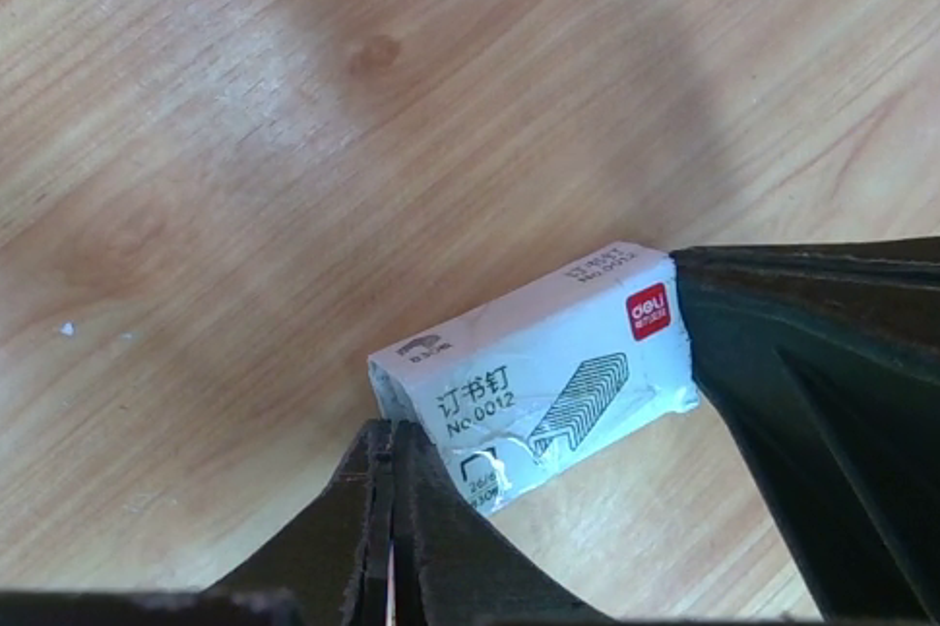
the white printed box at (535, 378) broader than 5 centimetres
No

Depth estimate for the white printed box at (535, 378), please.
About 14.0 centimetres

